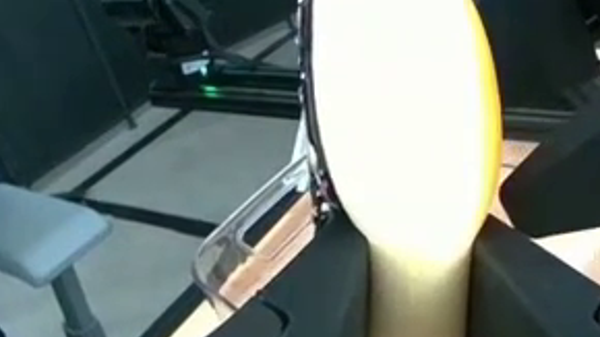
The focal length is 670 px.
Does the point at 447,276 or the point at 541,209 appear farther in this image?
the point at 541,209

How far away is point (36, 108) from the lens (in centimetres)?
270.0

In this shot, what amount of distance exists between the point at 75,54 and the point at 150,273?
1.17 m

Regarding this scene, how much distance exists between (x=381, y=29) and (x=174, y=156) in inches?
102.38

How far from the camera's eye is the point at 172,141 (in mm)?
2770

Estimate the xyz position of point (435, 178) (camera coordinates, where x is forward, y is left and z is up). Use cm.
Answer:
(9.3, -1.9, -0.1)

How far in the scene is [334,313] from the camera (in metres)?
0.07

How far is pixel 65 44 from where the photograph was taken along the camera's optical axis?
9.008 feet

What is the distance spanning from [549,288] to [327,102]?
0.04m

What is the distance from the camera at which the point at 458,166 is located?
0.307 feet

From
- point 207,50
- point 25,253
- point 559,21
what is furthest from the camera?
point 207,50

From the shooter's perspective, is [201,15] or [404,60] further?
[201,15]

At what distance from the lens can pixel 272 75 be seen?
2.448 ft

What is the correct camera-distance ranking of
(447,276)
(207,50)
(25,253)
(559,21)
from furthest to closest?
(207,50)
(25,253)
(559,21)
(447,276)

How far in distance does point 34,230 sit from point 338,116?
65.1 cm

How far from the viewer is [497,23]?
168mm

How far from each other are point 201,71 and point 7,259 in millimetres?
277

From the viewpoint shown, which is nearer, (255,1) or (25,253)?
(25,253)

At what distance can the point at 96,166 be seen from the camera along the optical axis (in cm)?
272.1

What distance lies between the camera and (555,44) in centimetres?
17.7

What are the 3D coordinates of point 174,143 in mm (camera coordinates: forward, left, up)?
(2746, 492, 103)

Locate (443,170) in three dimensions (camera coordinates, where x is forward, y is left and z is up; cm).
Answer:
(9.4, -2.0, 0.0)
